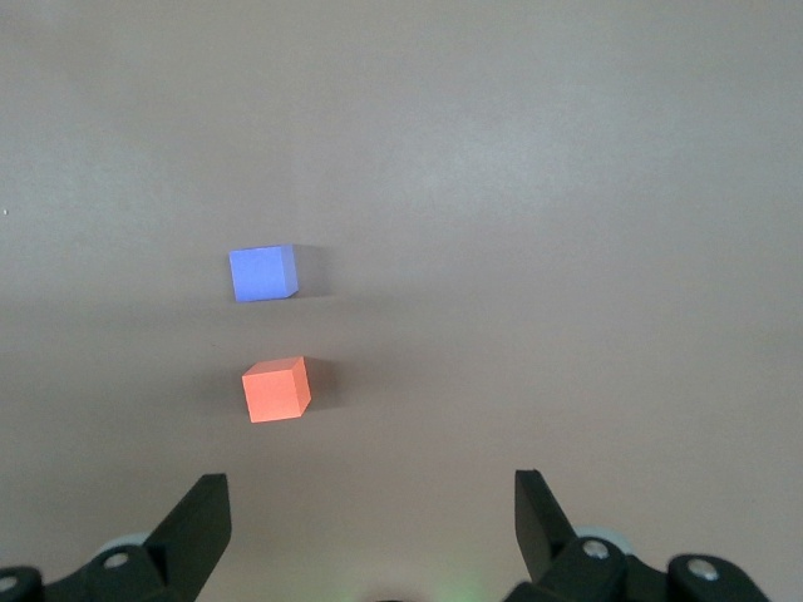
Question: A hand reaching in from which edge of the photo is less likely to knock the blue block located at (264, 270), right or left?
A) left
B) right
Answer: B

Question: If the gripper moved sideways into the blue block located at (264, 270), which side of the gripper, left or right, would lead into the contact, as the camera sees it?
A) left
B) right
Answer: A

